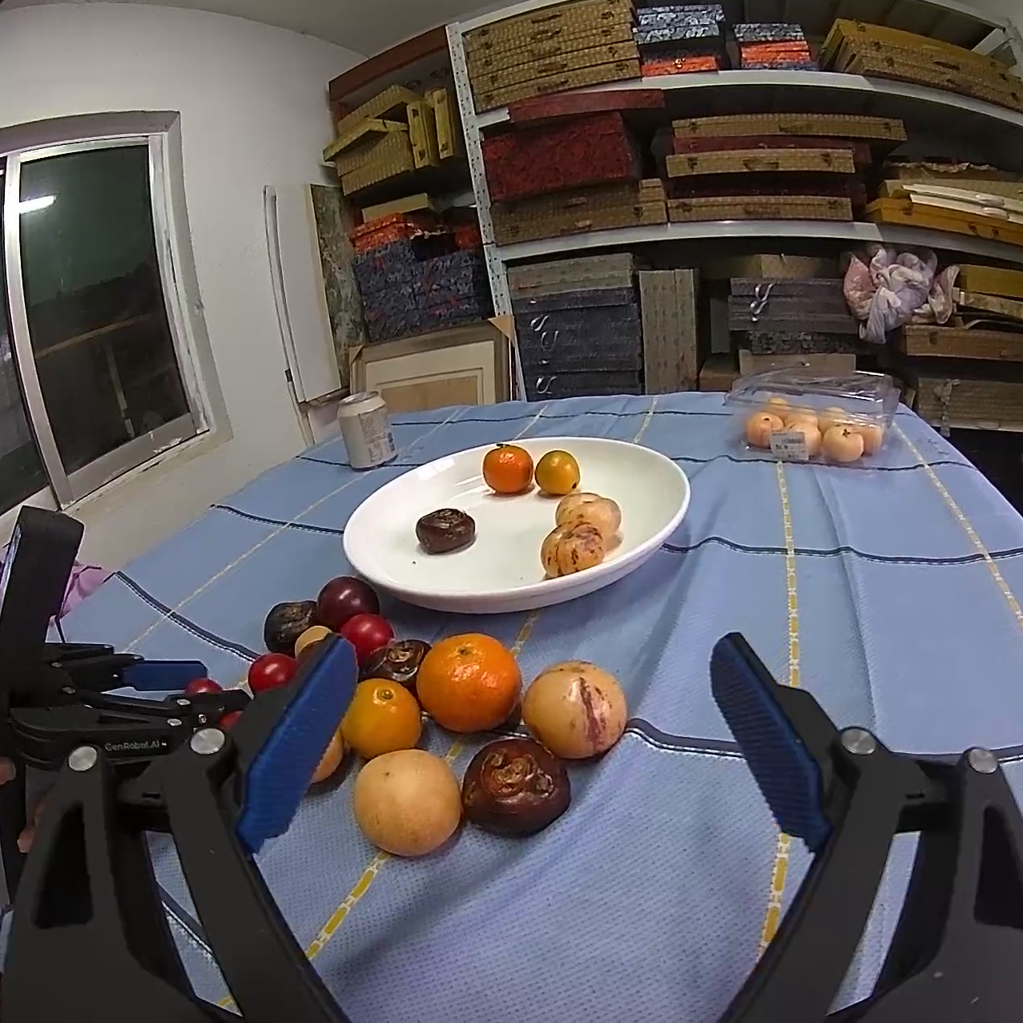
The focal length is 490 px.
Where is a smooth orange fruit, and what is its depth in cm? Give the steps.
Pixel: (470, 677)
Edges: (416, 682), (521, 682)
Size in pixels = 521 - 416 = 105 px
Actual size ≈ 4.7 cm
Distance = focal length · actual size / size in pixels = 490 · 4.7 / 105 = 21.9 cm
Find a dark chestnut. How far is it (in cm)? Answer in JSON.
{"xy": [515, 789], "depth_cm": 16.3}
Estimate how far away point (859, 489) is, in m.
0.357
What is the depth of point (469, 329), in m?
1.469
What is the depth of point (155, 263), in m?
1.055
